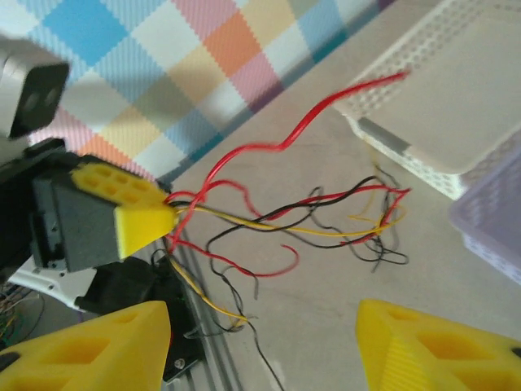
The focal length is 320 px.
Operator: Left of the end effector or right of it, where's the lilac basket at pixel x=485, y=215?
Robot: right
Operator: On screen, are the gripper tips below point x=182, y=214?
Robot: yes
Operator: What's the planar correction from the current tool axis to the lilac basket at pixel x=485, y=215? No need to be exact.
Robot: 239 millimetres to the right and 93 millimetres down
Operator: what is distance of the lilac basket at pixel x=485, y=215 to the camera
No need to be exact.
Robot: 334 millimetres
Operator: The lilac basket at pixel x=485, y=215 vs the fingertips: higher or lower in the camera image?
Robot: higher
